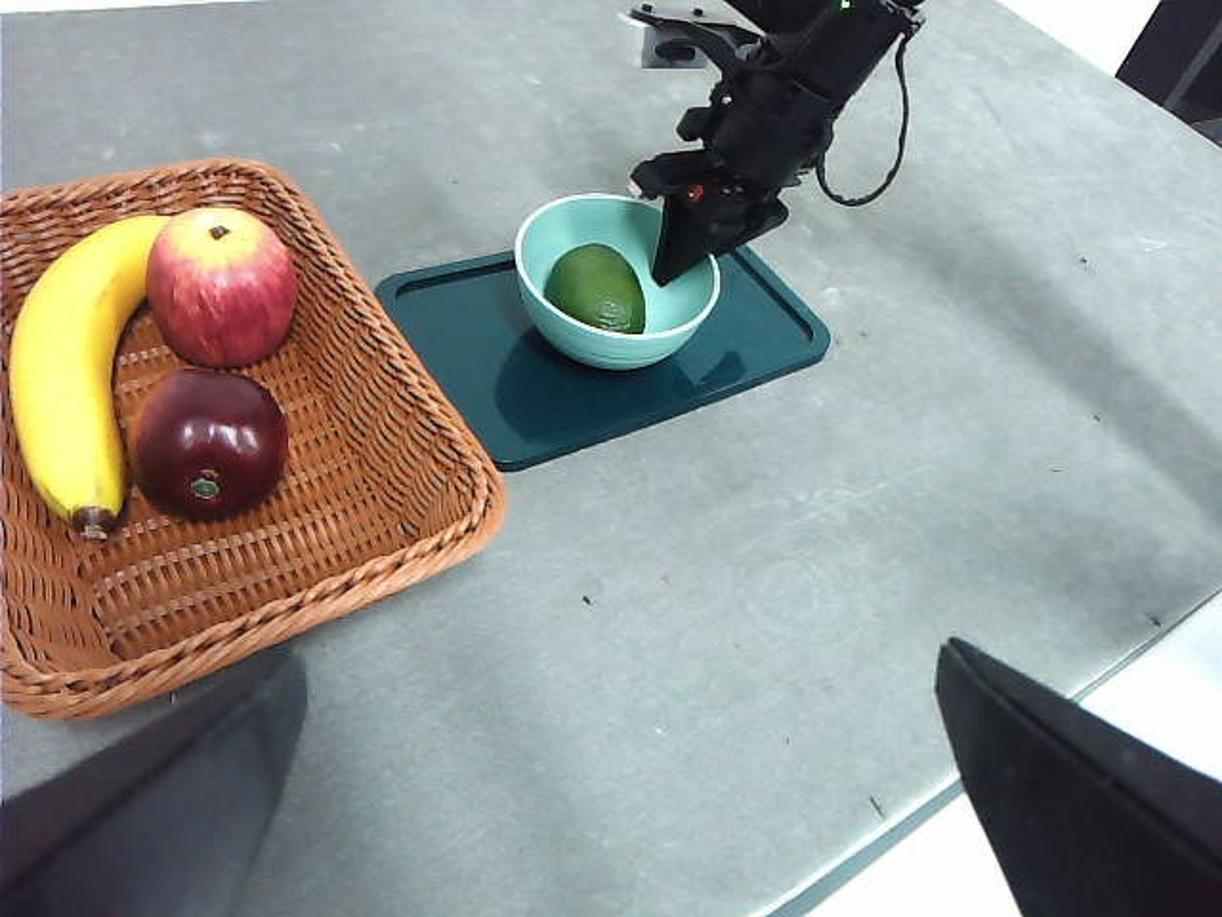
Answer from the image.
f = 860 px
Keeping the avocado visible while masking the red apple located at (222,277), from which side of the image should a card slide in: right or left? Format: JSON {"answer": "left"}
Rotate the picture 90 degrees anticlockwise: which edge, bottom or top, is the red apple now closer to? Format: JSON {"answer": "bottom"}
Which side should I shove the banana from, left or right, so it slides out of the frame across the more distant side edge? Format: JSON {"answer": "left"}
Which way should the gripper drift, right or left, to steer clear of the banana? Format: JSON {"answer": "right"}
